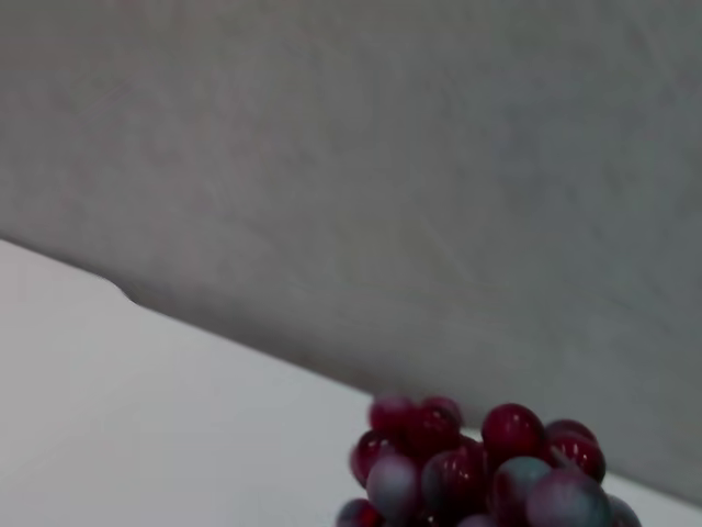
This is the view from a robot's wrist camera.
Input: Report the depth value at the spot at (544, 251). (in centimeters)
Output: The depth is 49.1 cm.
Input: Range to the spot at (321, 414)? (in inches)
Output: It's 20.3 in away.
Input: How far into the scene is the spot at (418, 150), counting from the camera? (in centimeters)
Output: 50.2 cm.
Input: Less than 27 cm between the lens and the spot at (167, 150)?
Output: Nope.
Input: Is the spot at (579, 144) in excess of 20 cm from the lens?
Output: Yep.
